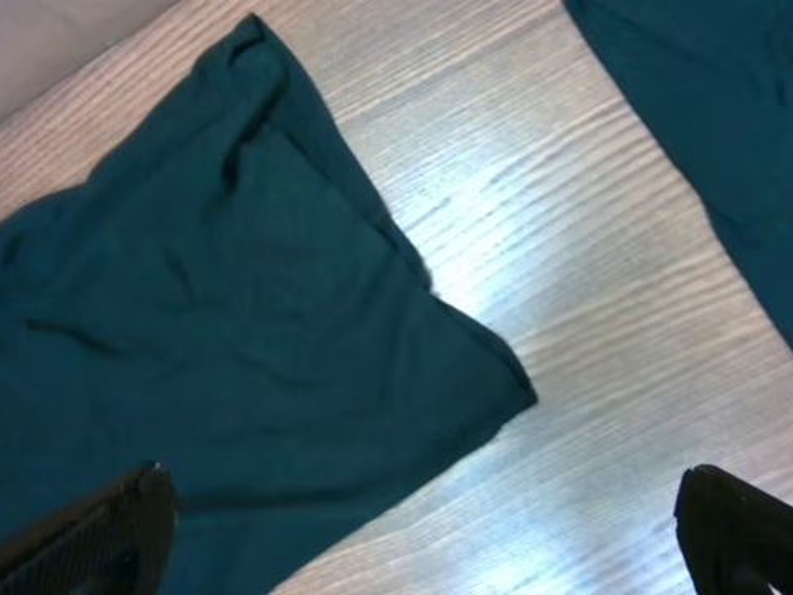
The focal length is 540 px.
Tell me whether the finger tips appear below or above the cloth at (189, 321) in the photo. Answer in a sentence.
In the photo, the finger tips are below the cloth at (189, 321).
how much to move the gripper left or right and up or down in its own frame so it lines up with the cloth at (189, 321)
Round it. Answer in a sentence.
The alignment correction needed for the cloth at (189, 321) in the gripper's frame is 20 centimetres to the left and 13 centimetres down.
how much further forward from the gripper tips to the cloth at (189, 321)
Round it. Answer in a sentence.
Counting only the direction the gripper points, the cloth at (189, 321) is ahead of the jaw tips by 32 centimetres.
